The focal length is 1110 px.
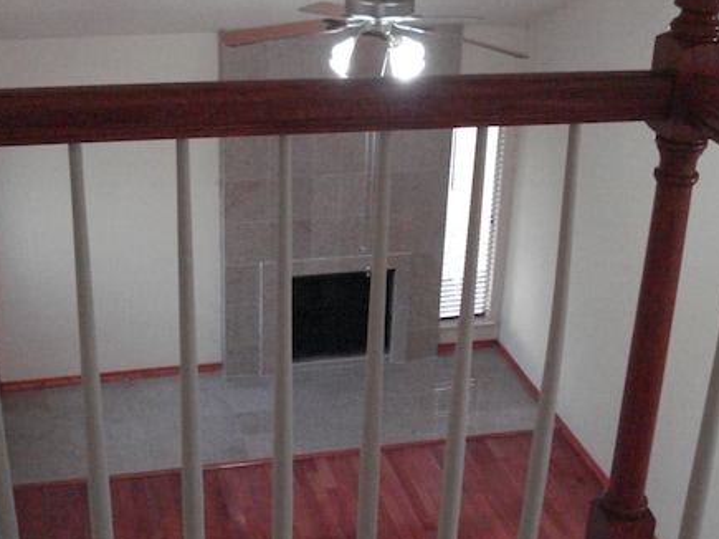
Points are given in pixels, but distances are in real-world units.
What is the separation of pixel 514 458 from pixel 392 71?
8.48ft

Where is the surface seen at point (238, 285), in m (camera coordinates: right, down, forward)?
(-0.71, 0.09, 6.49)

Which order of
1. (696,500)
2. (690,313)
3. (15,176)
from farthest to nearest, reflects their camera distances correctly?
(15,176) → (690,313) → (696,500)

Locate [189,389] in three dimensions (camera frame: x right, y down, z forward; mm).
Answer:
(-208, 146, 1343)

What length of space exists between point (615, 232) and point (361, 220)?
1.58m

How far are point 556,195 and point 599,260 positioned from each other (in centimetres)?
64

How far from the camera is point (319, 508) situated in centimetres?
553

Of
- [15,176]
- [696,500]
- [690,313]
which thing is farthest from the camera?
[15,176]

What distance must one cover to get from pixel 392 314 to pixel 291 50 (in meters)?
1.74

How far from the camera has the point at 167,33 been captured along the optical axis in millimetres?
5949

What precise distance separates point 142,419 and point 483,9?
2977 mm

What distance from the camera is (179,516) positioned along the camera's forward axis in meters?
5.46

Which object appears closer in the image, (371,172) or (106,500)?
(106,500)

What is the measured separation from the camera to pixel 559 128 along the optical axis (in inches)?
236

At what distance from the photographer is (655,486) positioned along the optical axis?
5.31m

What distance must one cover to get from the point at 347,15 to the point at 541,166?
2703 millimetres

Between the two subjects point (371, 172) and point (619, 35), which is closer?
point (619, 35)

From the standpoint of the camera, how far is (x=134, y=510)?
549 cm

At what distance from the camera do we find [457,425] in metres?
1.49

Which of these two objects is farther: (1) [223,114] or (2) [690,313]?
(2) [690,313]

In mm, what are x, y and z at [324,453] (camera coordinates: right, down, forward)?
(-191, 1012, 6033)

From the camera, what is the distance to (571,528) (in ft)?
17.9

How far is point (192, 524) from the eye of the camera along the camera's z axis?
55.5 inches
